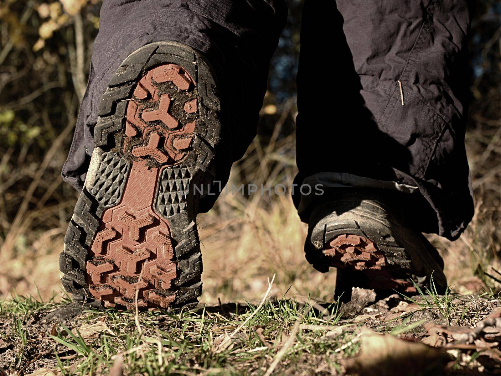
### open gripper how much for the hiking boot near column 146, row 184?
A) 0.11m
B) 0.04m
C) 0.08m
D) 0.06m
A)

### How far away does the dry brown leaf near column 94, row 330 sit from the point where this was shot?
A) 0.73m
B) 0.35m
A)

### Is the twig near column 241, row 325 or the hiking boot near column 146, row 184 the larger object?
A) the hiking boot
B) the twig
A)

